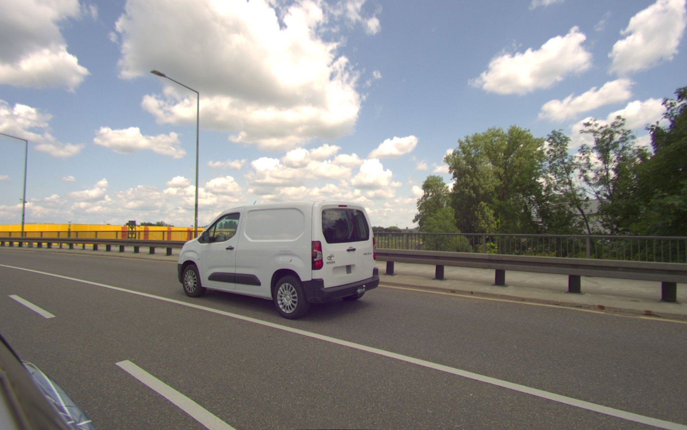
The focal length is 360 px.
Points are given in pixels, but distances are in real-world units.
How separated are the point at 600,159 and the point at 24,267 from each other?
1590 inches

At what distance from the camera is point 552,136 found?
3346 cm

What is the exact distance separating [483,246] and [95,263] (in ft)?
46.5

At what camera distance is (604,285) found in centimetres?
747

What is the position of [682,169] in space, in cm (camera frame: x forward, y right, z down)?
(1275, 1229, -152)

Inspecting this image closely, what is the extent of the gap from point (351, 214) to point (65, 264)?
13.9 m

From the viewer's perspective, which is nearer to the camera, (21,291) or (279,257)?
(279,257)

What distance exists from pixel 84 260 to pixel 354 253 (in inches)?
611

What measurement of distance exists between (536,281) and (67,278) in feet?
40.0

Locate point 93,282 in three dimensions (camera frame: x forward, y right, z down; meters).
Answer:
(9.27, -6.34, 1.73)

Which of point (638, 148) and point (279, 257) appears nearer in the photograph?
point (279, 257)

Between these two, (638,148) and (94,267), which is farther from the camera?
(638,148)

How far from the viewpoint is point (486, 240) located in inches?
404

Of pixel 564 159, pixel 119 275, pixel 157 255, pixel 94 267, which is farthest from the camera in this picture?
pixel 564 159

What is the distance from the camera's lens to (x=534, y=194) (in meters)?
32.5

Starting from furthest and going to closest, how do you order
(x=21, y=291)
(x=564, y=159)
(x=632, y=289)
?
(x=564, y=159), (x=21, y=291), (x=632, y=289)

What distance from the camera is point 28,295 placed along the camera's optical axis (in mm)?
7600

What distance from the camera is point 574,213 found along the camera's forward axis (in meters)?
32.8

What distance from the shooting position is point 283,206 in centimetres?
567

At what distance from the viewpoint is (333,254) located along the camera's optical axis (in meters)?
4.84

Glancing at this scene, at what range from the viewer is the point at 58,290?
822cm

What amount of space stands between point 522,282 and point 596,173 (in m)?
30.7

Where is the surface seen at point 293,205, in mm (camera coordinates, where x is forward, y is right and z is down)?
(5534, -698, -122)
